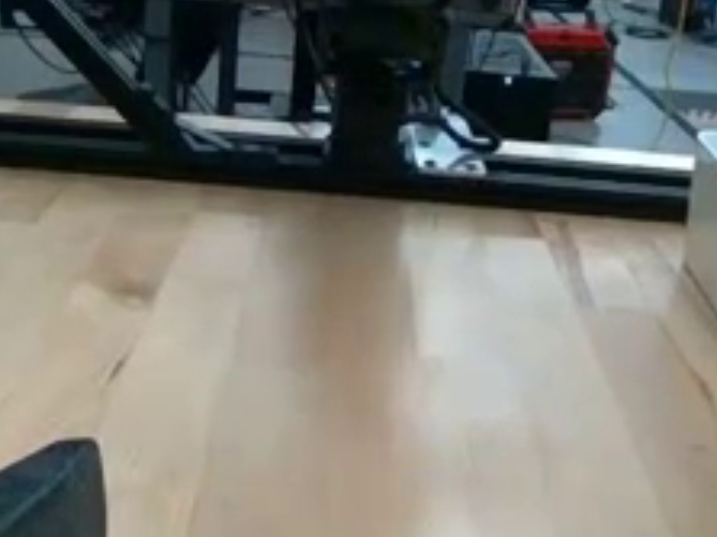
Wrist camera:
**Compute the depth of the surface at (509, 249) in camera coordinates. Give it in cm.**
66.6 cm

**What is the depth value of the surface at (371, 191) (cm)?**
73.3 cm

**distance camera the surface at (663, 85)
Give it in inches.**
145.8 in

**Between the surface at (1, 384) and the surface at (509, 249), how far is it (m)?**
0.340 m

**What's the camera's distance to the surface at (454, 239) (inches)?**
26.3 in

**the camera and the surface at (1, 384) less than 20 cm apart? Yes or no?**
No

